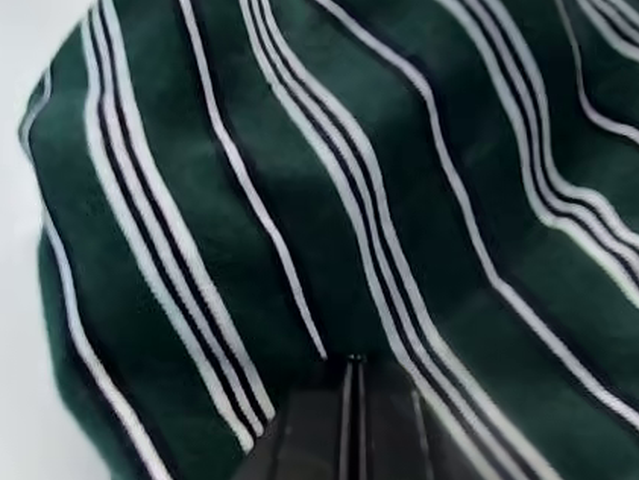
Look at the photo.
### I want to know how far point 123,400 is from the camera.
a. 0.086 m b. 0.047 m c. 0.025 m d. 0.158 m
a

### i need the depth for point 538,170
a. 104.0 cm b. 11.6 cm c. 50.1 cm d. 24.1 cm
b

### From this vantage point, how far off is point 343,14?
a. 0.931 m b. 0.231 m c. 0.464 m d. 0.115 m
d

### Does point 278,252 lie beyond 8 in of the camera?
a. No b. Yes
a

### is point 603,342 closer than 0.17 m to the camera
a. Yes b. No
a

